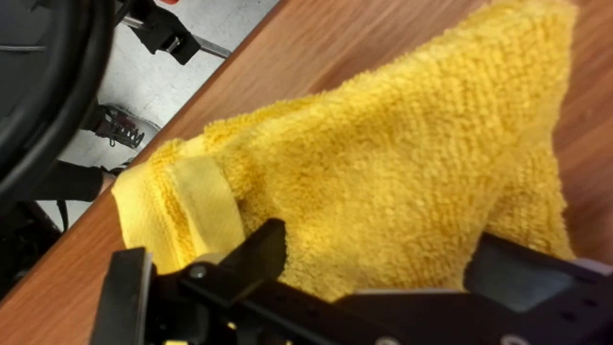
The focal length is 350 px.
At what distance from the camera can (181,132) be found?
0.15m

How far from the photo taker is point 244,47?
13.9cm

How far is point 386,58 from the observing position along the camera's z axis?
128 millimetres
